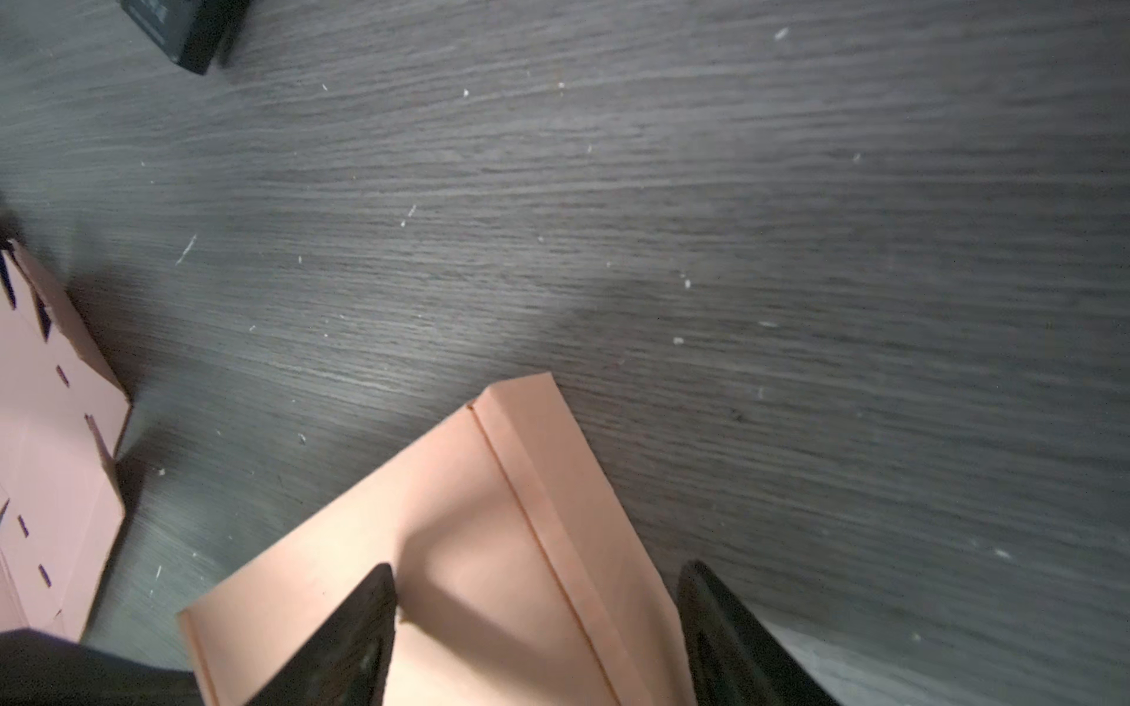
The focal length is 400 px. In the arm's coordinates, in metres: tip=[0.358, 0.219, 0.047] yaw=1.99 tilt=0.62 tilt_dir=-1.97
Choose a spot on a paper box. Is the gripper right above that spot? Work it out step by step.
Paper box: pixel (539, 616)
Spot straight below the gripper: (535, 582)
Offset right in the picture ≈ 0.007 m
Offset up in the picture ≈ 0.000 m
Picture right, in the arm's axes = (cos(yaw), sin(yaw)) = (cos(1.99), sin(1.99)) = (-0.407, 0.913)
Picture up, in the arm's axes = (-sin(yaw), cos(yaw)) = (-0.913, -0.407)
Move = offset right × picture right + offset up × picture up = 0.007 × (-0.407, 0.913) + 0.000 × (-0.913, -0.407) = (-0.003, 0.006) m
New position = tip + move = (0.358, 0.219) + (-0.003, 0.006) = (0.355, 0.225) m
Length of the move = √((-0.003)² + 0.006²) = 0.007 m
Lined up (within 0.02 m)? 0.007 < 0.02, so yes
